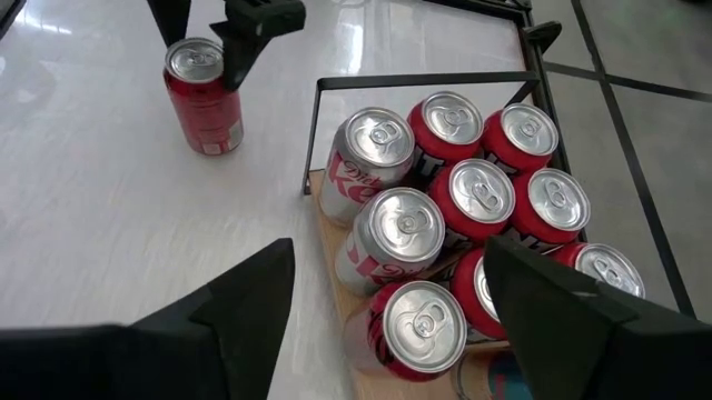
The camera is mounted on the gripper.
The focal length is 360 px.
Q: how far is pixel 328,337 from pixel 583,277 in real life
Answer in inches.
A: 12.8
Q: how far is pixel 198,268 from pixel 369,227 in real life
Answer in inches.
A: 8.7
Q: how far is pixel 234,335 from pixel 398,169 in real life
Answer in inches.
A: 8.9
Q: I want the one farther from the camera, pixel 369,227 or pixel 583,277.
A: pixel 369,227
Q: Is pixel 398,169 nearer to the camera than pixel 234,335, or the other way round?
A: pixel 234,335
